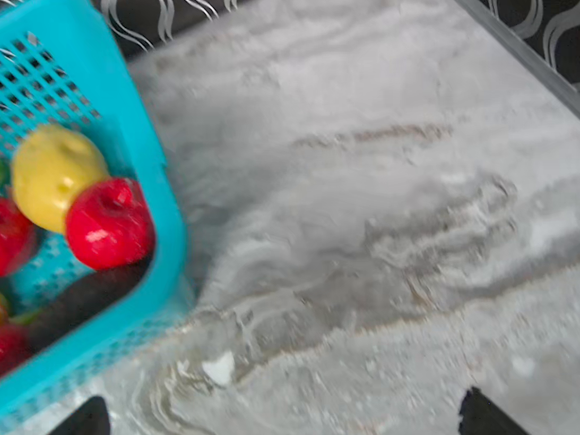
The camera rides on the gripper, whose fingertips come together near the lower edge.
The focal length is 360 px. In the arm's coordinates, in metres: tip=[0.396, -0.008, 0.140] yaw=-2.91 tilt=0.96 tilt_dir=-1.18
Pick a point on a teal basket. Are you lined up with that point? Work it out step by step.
Teal basket: pixel (37, 68)
Spot straight below the gripper: (331, 412)
Error right in the image: about -0.213 m
Error up in the image: about 0.231 m
Image right, in the arm's axes = (cos(yaw), sin(yaw)) = (cos(-2.91), sin(-2.91)) = (-0.973, -0.230)
Image up, in the arm's axes = (-sin(yaw), cos(yaw)) = (0.230, -0.973)
Move = error right * image right + error up * image up = -0.213 * (-0.973, -0.230) + 0.231 * (0.230, -0.973) = (0.260, -0.176) m
Target = tip + move = (0.396, -0.008) + (0.260, -0.176) = (0.656, -0.184) m
Length of the move = sqrt(0.260^2 + (-0.176)^2) = 0.314 m
Lined up (within 0.02 m)? 0.314 >= 0.02, so no
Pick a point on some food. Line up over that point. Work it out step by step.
Food: pixel (58, 163)
Spot straight below the gripper: (331, 412)
Error right in the image: about -0.184 m
Error up in the image: about 0.153 m
Image right, in the arm's axes = (cos(yaw), sin(yaw)) = (cos(-2.91), sin(-2.91)) = (-0.973, -0.230)
Image up, in the arm's axes = (-sin(yaw), cos(yaw)) = (0.230, -0.973)
Move = error right * image right + error up * image up = -0.184 * (-0.973, -0.230) + 0.153 * (0.230, -0.973) = (0.214, -0.107) m
Target = tip + move = (0.396, -0.008) + (0.214, -0.107) = (0.610, -0.115) m
Length of the move = sqrt(0.214^2 + (-0.107)^2) = 0.239 m
Already lined up (within 0.02 m)? 0.239 >= 0.02, so no
